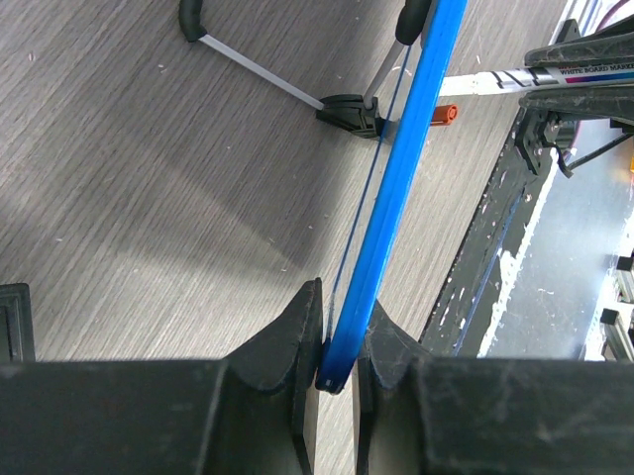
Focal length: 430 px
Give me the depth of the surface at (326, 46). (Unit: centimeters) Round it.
28 cm.
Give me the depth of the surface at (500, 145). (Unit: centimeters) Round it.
45 cm.
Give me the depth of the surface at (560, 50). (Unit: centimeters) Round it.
17 cm.
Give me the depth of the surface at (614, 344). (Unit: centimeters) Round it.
80 cm.
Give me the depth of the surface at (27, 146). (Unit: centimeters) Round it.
19 cm.
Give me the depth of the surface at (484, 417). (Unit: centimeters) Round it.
3 cm.
